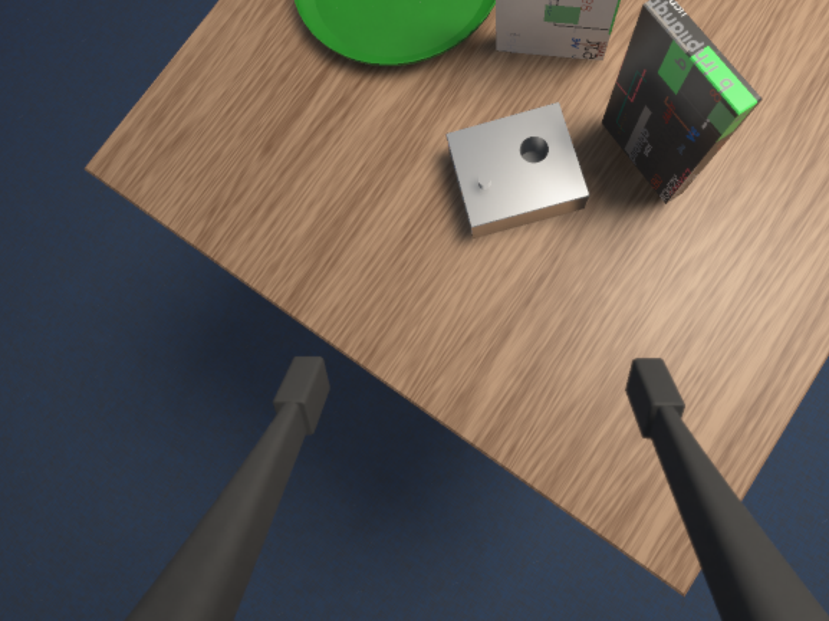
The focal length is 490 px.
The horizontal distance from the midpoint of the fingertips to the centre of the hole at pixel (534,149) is 177 millimeters.
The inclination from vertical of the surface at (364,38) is 90°.
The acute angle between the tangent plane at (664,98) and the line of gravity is 0°.
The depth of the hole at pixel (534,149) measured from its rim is 21 millimeters.
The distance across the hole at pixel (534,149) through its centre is 21 millimeters.
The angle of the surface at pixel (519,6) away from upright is 0°.
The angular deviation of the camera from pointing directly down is 15°.
